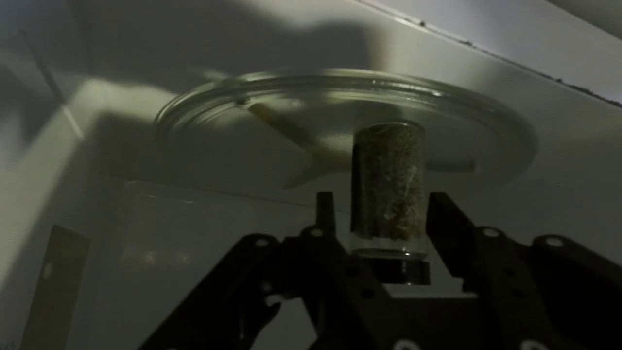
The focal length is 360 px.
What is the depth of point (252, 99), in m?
0.196
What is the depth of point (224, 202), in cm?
42.5
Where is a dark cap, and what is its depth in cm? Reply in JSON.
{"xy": [403, 272], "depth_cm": 19.0}
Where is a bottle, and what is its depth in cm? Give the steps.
Position in the image: (388, 189)
Edge pixels: (385, 123), (390, 283)
Size in pixels = √((390 − 385)² + (283 − 123)²) = 160 px
True size ≈ 9.4 cm
Distance from the camera = focal length × true size / size in pixels = 360 × 9.4 / 160 = 21.1 cm
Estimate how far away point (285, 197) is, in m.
0.424
